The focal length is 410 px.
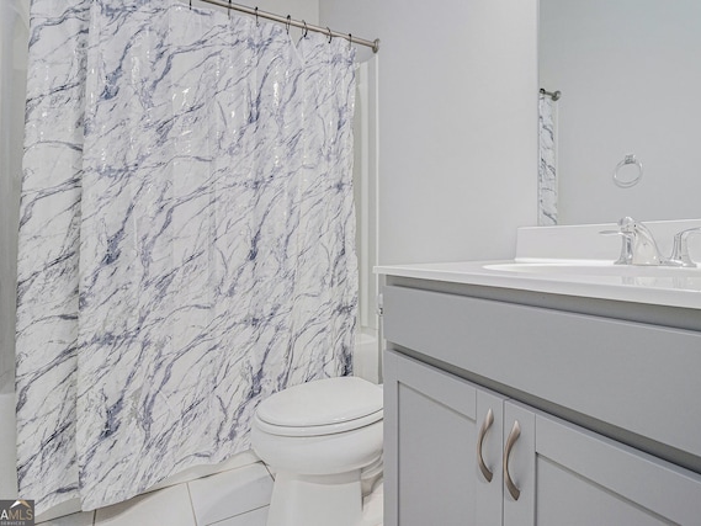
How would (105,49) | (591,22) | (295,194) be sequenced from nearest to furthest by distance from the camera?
(591,22), (105,49), (295,194)

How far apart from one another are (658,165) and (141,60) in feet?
5.30

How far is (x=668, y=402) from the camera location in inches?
18.7

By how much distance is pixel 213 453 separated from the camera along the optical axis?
1.59 metres

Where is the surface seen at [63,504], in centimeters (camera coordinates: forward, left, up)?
(141, 98, -82)

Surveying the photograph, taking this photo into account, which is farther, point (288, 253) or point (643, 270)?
point (288, 253)

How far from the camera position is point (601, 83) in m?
1.14

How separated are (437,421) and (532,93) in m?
1.03

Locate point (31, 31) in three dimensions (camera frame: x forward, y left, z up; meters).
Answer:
(1.29, 1.00, 0.72)

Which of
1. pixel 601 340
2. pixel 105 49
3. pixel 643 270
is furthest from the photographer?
pixel 105 49

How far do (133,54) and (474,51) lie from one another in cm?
117

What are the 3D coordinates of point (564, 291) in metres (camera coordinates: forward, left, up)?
(0.60, -0.31, -0.04)

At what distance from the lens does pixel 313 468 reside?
1182 millimetres

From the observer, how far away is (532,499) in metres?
0.63

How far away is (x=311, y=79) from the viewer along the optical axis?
5.80 ft

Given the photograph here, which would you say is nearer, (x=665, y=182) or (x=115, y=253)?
(x=665, y=182)

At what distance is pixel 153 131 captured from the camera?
1.47 meters

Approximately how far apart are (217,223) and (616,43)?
137 cm

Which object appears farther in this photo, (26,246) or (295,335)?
(295,335)

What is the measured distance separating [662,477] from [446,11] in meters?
1.53

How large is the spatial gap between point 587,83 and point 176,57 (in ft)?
4.48

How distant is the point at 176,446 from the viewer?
1518 mm

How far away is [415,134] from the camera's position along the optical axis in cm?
164
